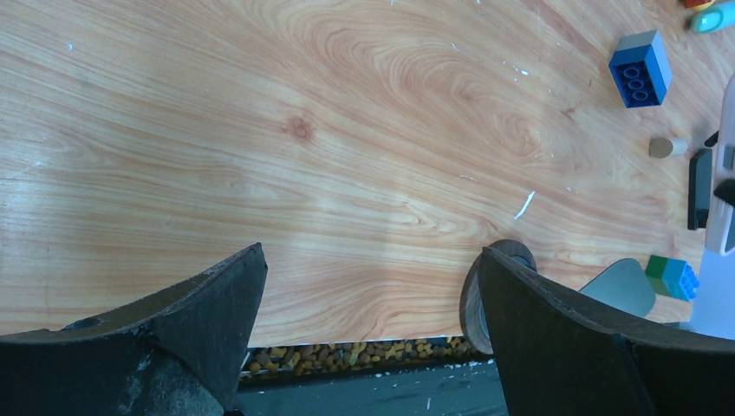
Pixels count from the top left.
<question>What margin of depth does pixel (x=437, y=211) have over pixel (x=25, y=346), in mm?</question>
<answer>210 mm</answer>
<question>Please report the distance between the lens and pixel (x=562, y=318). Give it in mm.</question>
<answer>85 mm</answer>
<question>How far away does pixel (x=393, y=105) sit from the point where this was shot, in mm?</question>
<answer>224 mm</answer>
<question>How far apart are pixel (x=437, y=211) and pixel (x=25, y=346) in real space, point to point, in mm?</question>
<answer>228 mm</answer>
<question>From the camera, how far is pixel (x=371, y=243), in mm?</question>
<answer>228 mm</answer>
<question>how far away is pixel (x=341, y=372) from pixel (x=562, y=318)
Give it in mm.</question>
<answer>180 mm</answer>
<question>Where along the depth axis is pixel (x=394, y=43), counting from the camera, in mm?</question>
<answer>220 mm</answer>
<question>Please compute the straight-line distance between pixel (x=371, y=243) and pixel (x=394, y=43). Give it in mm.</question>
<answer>119 mm</answer>
